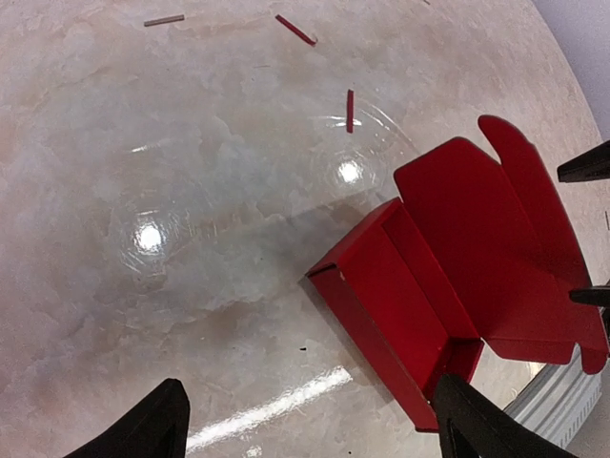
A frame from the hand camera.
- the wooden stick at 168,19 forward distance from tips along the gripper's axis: 185mm
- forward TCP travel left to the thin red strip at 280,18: 217mm
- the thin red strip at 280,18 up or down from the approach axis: Up
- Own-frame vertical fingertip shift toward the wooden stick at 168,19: Up
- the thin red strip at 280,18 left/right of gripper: Left
